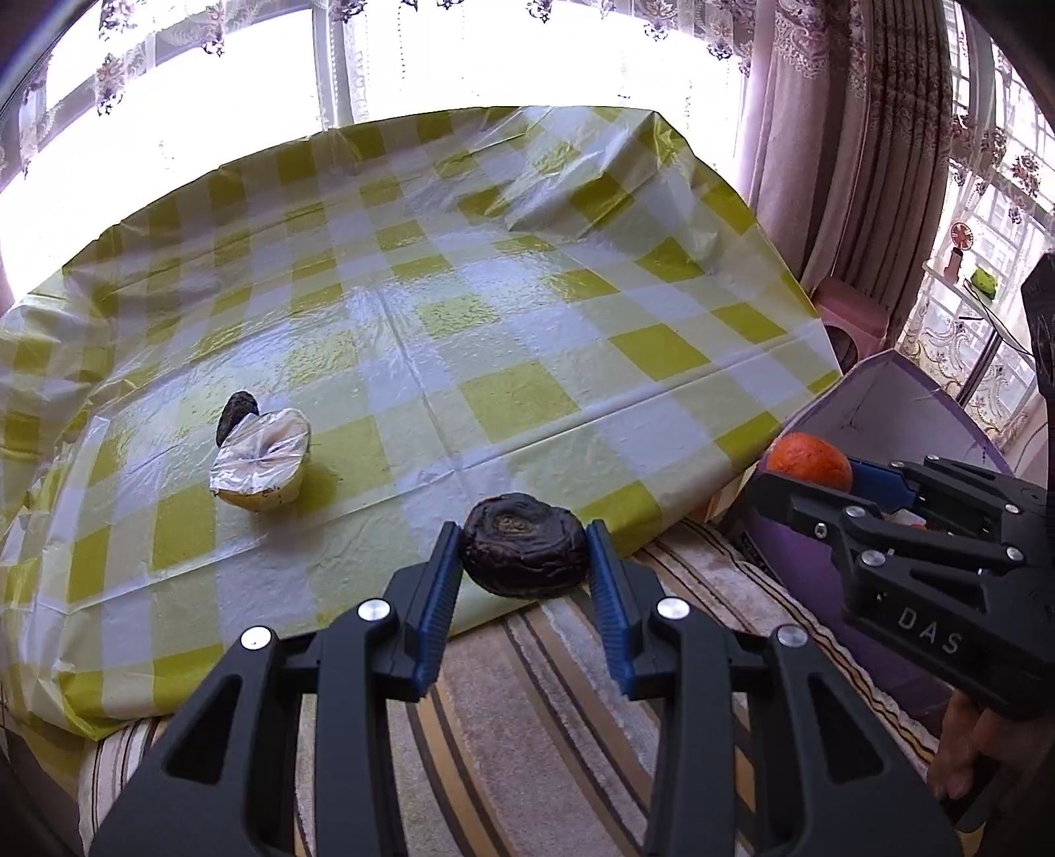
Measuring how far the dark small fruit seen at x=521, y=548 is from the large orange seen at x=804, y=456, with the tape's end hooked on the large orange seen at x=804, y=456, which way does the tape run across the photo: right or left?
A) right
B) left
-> B
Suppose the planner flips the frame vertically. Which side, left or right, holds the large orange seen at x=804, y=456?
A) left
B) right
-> B
